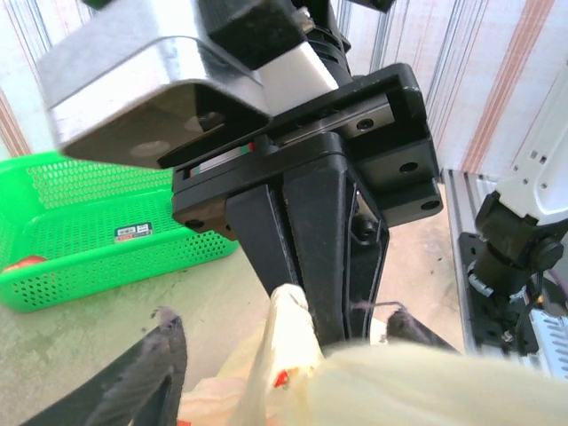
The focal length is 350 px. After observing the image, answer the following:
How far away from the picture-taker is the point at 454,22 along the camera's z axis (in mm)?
574

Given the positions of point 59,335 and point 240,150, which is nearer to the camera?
point 240,150

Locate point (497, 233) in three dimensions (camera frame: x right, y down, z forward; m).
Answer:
(0.257, 0.027, 0.407)

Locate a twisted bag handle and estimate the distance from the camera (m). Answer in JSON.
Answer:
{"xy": [295, 312], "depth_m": 0.104}

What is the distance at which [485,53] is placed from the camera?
1.924 ft

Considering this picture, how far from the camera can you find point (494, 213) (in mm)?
407

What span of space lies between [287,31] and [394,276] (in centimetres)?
46.1

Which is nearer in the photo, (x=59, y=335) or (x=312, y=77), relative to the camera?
(x=312, y=77)

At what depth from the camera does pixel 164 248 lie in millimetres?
429

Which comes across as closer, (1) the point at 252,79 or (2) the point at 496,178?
(1) the point at 252,79

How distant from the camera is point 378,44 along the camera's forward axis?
2.058 ft

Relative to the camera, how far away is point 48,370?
36.9cm

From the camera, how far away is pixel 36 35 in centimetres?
59.6

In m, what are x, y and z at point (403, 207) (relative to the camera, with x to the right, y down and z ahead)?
(0.052, -0.001, 0.146)

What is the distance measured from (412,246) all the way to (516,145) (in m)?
0.33

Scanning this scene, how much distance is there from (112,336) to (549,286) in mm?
582

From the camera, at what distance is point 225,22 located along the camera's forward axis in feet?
0.23

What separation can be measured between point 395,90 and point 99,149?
0.09 meters
